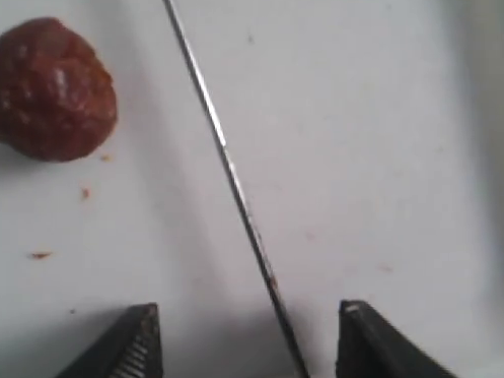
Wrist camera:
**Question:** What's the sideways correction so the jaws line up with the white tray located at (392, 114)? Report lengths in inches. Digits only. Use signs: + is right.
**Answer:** +1.3

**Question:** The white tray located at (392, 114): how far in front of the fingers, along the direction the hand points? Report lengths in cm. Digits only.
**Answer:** 1.9

